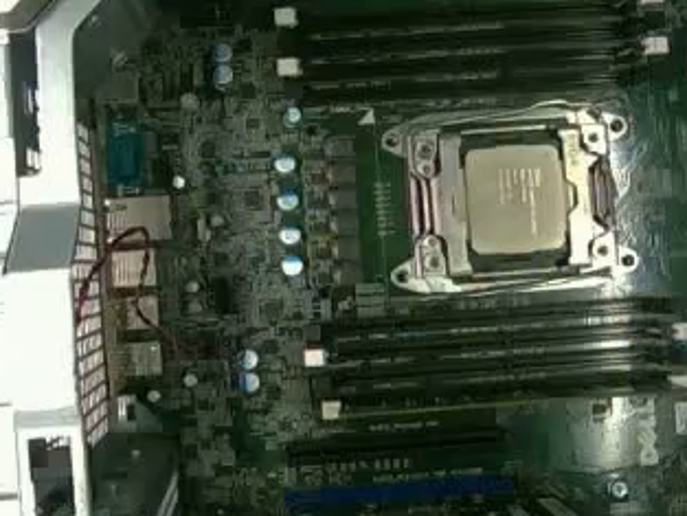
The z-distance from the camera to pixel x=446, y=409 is 36 cm.
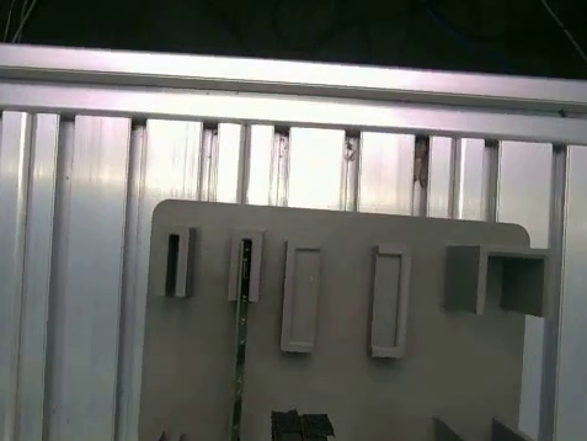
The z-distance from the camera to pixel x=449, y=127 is 28 cm.
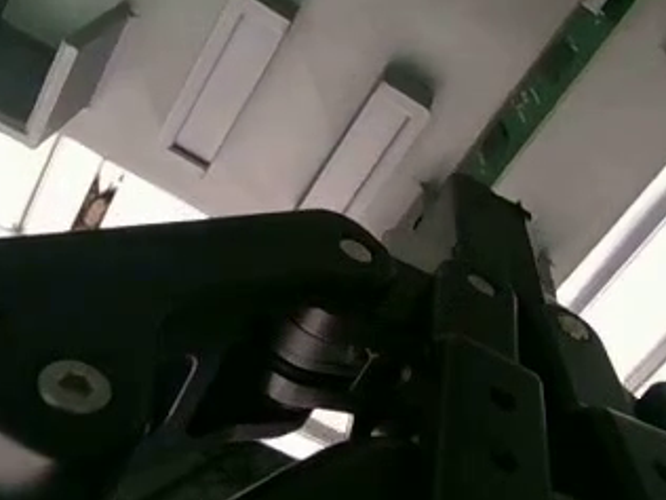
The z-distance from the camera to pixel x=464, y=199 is 16 cm.
